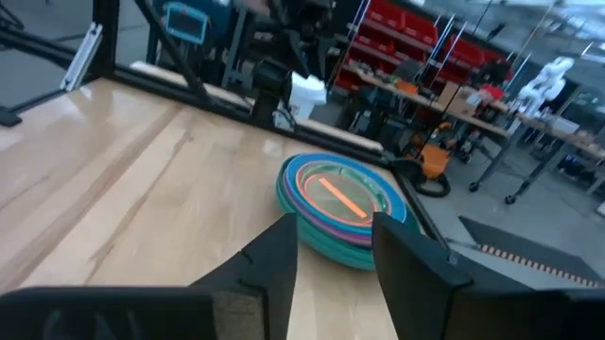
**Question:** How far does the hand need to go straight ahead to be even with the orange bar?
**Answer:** 14.4 inches.

